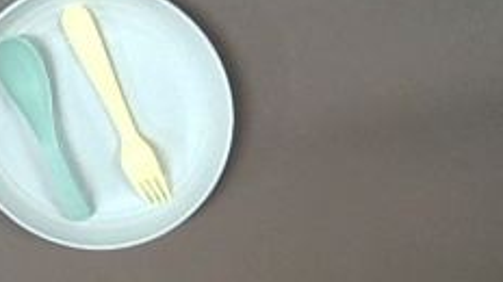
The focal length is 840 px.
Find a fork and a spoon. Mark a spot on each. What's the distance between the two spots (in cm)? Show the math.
Fork: pixel (144, 174), depth ≈ 62.1 cm
Spoon: pixel (18, 66), depth ≈ 60.7 cm
Gap across the image ≈ 12.0 cm
Depth gap = 62.1 − 60.7 = 1.4 cm
Straight-line distance = √(gap across the image² + depth gap²) = √(12.0² + 1.4²) = 12.1 cm
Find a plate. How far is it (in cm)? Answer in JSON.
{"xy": [172, 77], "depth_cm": 60.9}
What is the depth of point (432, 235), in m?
0.63
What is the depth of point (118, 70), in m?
0.61
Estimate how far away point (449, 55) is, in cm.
59.7
